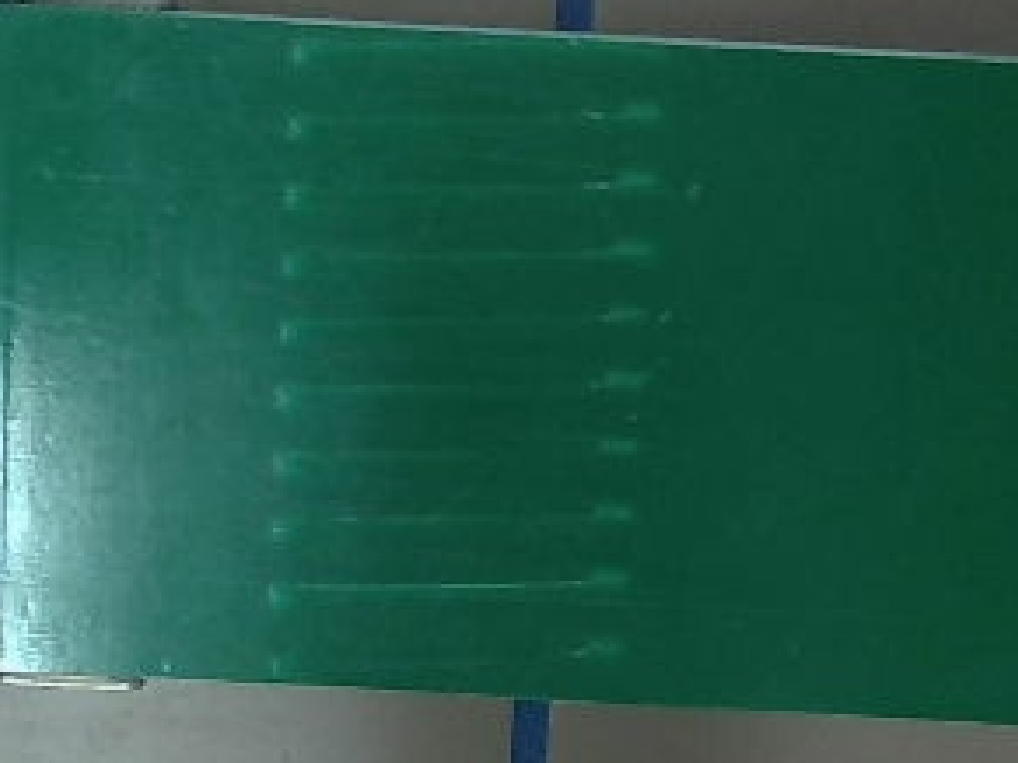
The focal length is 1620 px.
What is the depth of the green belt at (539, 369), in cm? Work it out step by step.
True span ≈ 14.6 cm
Edge pixels: (524, 693), (556, 36)
Apparent span = √((556 - 524)² + (693 - 36)²) = 658 px
Distance from the camera = focal length × true span / apparent span = 1620 × 14.6 / 658 = 35.9 cm
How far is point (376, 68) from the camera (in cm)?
35.4
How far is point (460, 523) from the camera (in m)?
0.36
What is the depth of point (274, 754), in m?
0.44
